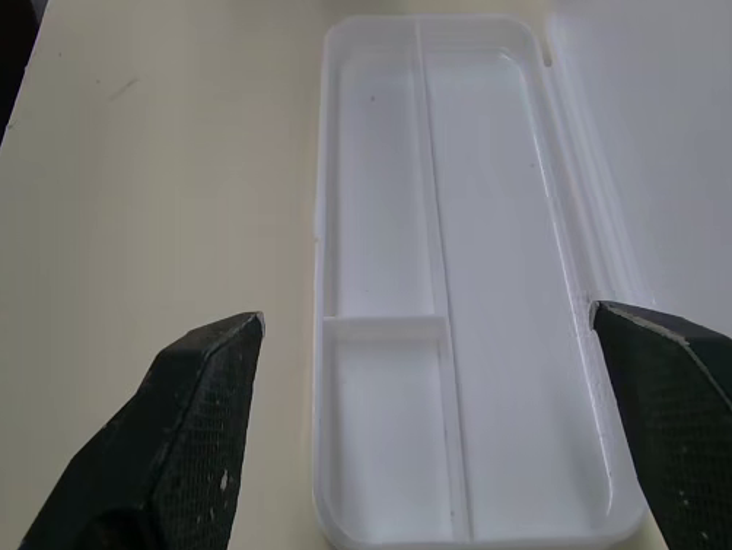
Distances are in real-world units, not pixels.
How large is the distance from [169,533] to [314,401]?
0.120 m

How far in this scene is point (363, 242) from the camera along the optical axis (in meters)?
0.207

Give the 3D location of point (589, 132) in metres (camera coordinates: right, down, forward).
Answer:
(0.083, -0.053, 0.209)

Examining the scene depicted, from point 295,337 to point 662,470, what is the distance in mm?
131

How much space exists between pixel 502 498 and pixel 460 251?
8.3cm

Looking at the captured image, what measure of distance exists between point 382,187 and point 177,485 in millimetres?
167

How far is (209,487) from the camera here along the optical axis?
0.074m

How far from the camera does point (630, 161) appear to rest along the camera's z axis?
0.184m

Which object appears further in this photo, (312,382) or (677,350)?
(312,382)

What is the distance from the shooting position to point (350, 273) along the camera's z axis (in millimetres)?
201

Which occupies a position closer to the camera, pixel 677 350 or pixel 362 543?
pixel 677 350

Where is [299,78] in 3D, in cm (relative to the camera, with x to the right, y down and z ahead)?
(-2.9, -8.7, 25.2)

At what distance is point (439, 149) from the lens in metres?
0.227

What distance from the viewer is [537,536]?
0.159 m

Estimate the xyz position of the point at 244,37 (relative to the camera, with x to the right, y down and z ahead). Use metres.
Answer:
(-0.057, -0.111, 0.267)

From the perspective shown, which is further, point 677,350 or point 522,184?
point 522,184

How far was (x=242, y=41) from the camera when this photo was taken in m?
0.265

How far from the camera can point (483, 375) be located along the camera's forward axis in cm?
18.3

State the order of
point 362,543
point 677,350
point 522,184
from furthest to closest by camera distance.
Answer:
point 522,184 > point 362,543 > point 677,350

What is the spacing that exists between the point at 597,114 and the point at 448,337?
3.88 inches

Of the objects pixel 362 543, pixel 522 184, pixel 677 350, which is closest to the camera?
pixel 677 350

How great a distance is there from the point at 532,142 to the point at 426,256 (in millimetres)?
69

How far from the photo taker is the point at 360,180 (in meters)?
0.221
